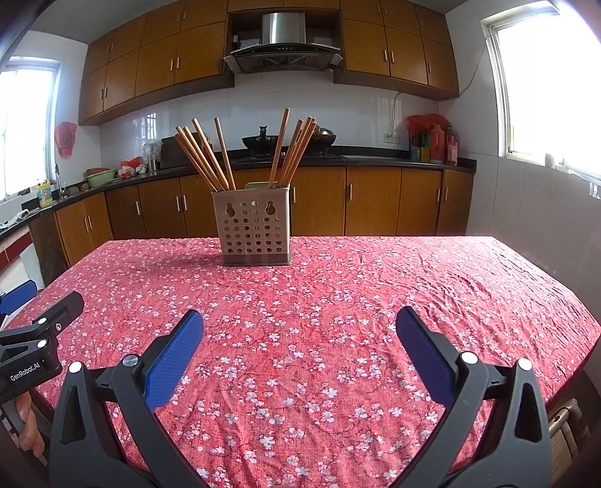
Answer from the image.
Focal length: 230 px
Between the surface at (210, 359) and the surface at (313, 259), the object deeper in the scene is the surface at (313, 259).
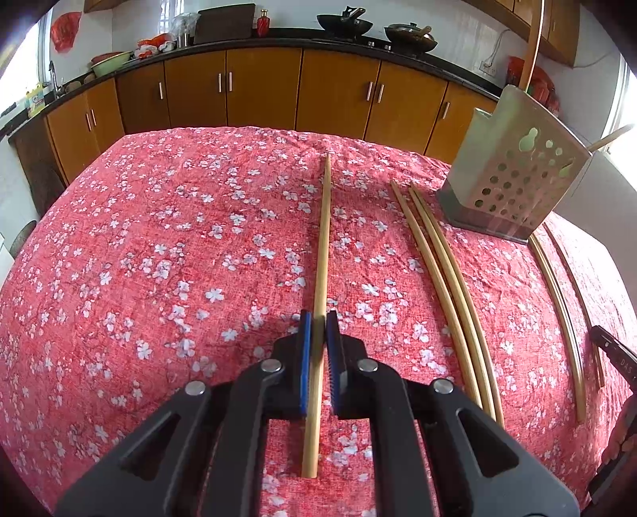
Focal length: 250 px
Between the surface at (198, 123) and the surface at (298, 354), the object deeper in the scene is the surface at (198, 123).
